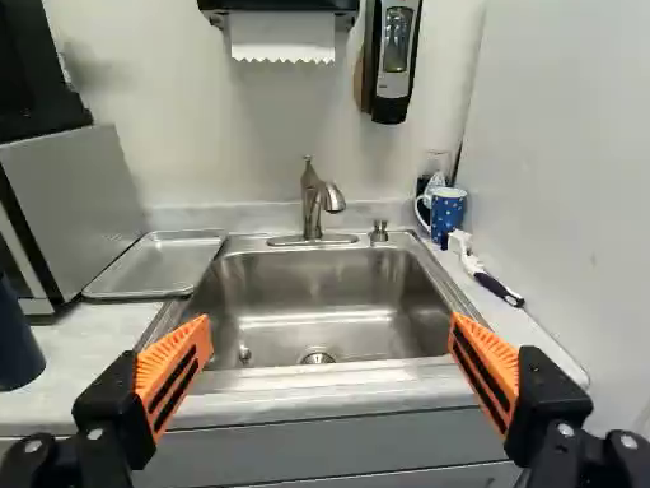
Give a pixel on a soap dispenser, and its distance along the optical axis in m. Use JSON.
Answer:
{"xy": [394, 50], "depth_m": 0.706}

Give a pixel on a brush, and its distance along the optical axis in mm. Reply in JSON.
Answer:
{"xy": [492, 280], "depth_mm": 639}

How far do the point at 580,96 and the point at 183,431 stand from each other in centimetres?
78.0

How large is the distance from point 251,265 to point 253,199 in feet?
0.70

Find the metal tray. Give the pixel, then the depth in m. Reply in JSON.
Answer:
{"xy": [157, 264], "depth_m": 0.769}

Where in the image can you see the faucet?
(316, 205)

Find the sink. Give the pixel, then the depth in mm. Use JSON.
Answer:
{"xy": [316, 291], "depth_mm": 882}

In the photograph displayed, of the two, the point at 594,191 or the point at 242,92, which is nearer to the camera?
the point at 594,191

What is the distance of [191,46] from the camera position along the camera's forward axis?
2.482 feet

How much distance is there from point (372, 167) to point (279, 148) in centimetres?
27.7

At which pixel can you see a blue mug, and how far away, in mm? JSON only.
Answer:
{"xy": [447, 212], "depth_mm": 802}

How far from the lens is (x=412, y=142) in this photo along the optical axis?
34.95 inches

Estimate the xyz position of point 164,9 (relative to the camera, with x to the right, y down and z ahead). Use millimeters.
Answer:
(-373, -544, 720)

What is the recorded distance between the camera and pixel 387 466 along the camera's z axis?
0.48 m

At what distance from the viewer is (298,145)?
2.875 feet

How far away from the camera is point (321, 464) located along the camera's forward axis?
47.0cm

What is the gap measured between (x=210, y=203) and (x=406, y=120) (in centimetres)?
61.9

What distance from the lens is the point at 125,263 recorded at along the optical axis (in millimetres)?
758

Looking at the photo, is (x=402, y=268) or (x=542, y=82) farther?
(x=402, y=268)

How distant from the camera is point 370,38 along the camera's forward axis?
0.72m

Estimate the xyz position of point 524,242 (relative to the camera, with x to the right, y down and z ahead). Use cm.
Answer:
(39.4, -0.1, 59.6)

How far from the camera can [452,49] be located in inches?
30.88

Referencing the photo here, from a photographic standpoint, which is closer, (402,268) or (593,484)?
(593,484)
